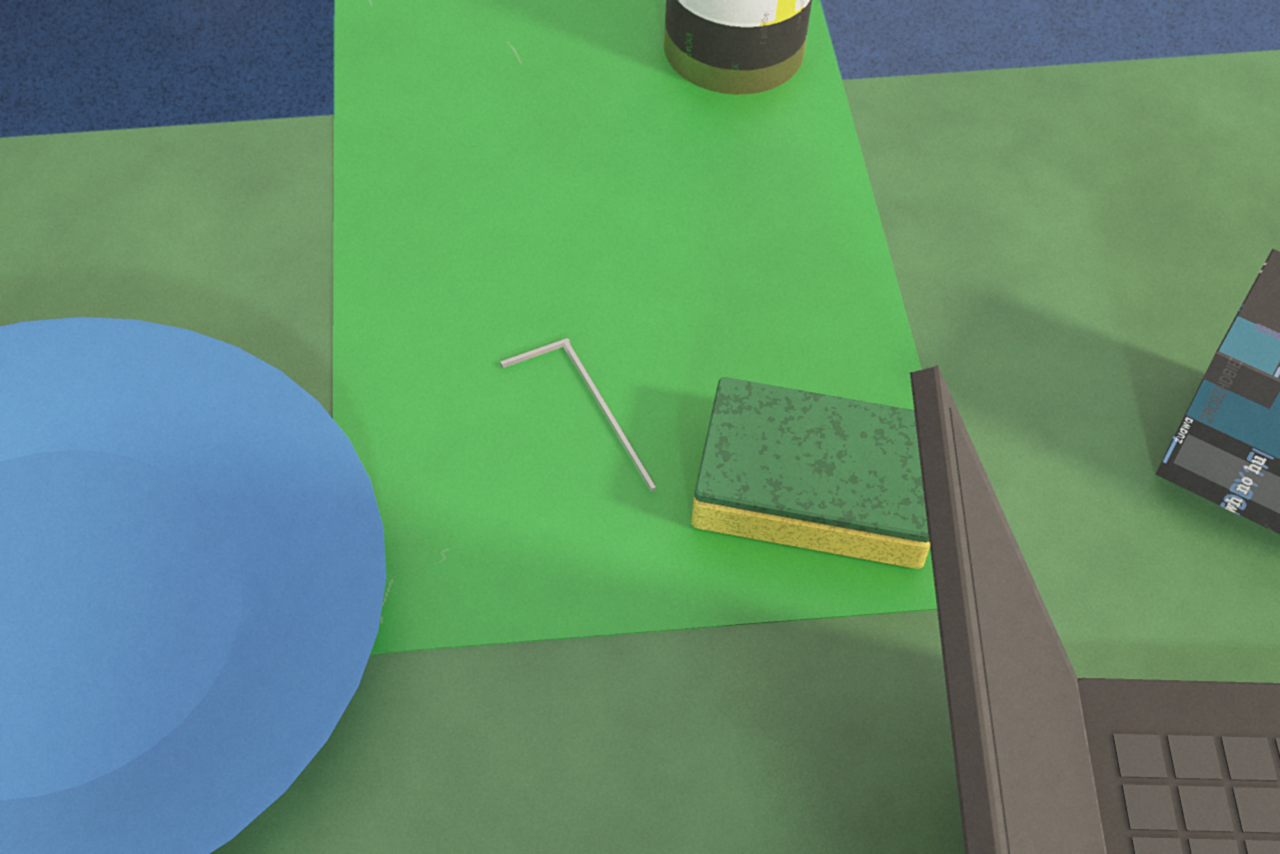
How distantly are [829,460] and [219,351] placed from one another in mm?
244

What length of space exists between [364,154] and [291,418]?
16.7cm

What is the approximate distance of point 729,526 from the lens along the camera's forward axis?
0.618m

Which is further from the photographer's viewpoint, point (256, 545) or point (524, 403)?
point (524, 403)

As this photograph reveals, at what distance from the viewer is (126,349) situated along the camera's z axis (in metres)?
0.647

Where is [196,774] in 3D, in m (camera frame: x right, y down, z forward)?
(-0.149, 0.117, 0.545)

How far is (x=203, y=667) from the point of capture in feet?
1.896

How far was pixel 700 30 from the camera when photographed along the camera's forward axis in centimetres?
75.3

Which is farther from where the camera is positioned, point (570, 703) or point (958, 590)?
point (570, 703)

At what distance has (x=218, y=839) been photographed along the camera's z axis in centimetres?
52.2

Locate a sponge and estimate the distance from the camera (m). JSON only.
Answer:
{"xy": [813, 473], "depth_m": 0.613}

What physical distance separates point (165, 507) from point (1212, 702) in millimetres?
392

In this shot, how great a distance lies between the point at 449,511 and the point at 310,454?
0.057 m

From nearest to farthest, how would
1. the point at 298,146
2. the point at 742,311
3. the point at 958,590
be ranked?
the point at 958,590, the point at 742,311, the point at 298,146

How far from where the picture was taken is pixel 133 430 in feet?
2.087

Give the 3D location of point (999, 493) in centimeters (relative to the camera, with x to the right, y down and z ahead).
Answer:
(14.2, 2.6, 64.1)

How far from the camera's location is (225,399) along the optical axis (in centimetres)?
63.7

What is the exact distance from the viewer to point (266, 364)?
2.102ft
